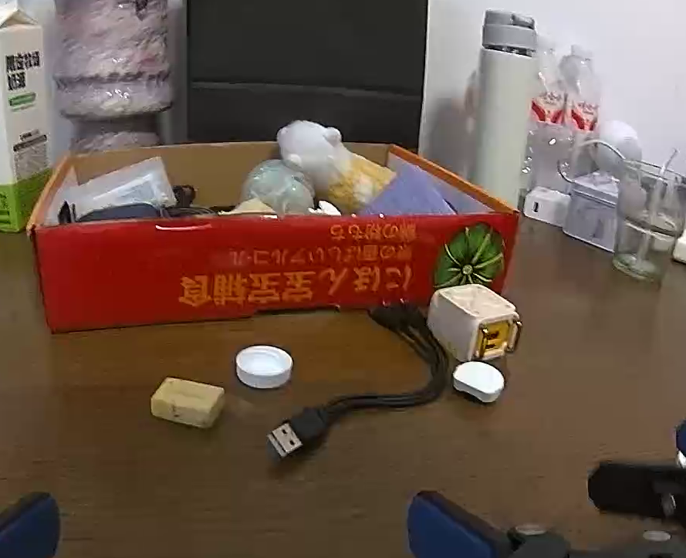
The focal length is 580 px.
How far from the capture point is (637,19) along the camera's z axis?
728mm

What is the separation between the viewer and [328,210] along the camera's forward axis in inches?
18.64

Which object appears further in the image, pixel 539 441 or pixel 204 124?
pixel 204 124

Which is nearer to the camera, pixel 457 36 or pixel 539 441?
pixel 539 441

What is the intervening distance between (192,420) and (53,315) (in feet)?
0.41

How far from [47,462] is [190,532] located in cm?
7.8

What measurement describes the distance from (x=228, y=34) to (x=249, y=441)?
442mm

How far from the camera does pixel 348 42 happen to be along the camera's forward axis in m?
0.57

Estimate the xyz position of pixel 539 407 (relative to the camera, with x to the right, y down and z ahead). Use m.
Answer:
(0.113, 0.068, 0.306)

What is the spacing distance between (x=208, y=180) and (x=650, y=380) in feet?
1.37

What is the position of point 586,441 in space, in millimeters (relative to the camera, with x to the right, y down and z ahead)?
(134, 82, 282)

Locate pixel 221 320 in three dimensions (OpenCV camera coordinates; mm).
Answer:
(-76, 26, 355)

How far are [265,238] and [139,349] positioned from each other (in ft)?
0.32

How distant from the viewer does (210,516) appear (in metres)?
0.21

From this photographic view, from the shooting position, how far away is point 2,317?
0.34 meters

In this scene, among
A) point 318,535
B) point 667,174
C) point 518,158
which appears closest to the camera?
point 318,535

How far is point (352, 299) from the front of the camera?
0.38 metres

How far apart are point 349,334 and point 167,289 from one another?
0.12m

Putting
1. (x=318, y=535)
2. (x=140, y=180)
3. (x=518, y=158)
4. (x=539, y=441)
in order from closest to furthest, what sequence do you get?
(x=318, y=535) < (x=539, y=441) < (x=140, y=180) < (x=518, y=158)

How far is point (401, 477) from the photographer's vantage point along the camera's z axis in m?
0.24

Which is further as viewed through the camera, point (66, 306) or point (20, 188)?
point (20, 188)

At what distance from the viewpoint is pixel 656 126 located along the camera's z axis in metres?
0.81

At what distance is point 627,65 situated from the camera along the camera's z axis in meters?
0.76
